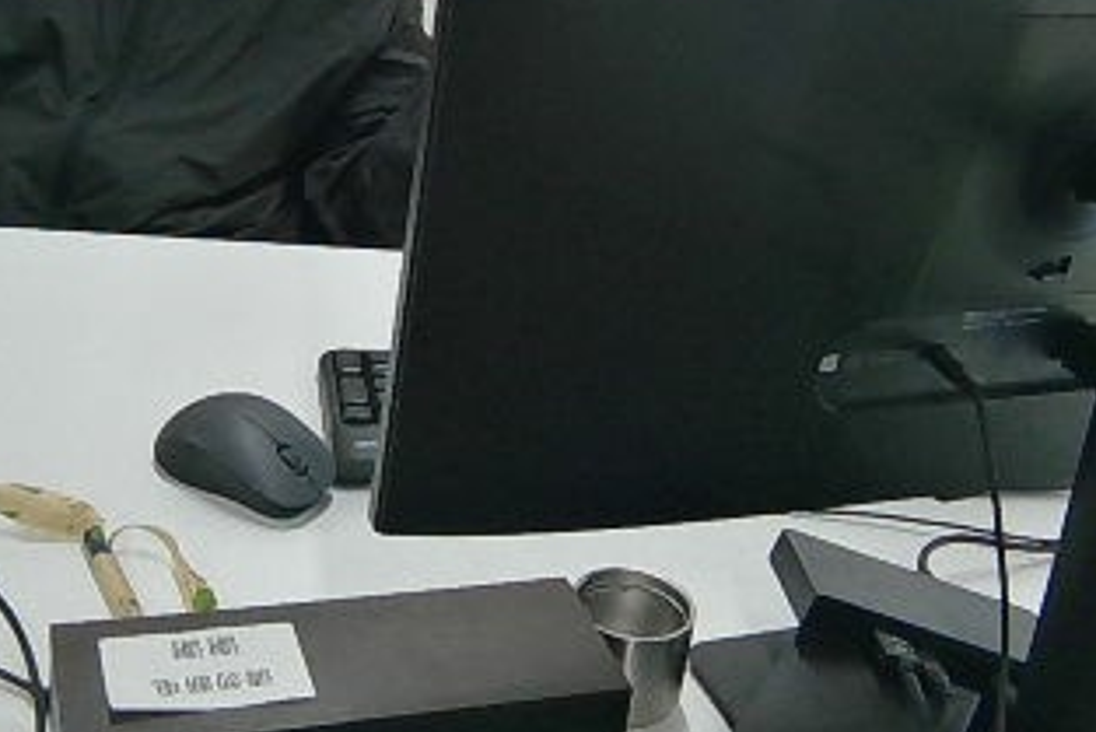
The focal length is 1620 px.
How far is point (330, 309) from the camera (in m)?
1.108
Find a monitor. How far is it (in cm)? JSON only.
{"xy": [831, 1], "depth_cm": 55.7}
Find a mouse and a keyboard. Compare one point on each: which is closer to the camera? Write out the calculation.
Mouse: pixel (239, 450), depth ≈ 87.8 cm
Keyboard: pixel (348, 373), depth ≈ 98.4 cm
Depths: 87.8 < 98.4
Answer: mouse
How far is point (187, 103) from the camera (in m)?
1.449
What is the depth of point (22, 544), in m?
0.824
